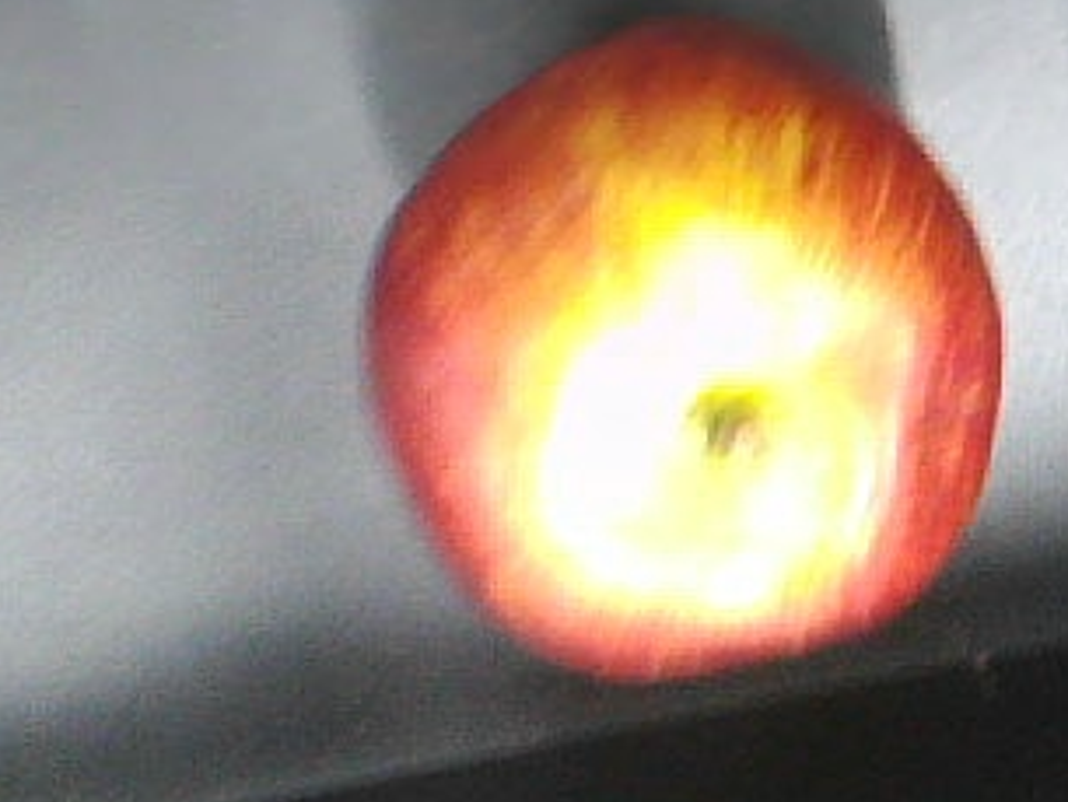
The distance from the camera to the apple comes out to 17.3 cm.
To grasp the apple, the gripper must open about 6.5 cm.
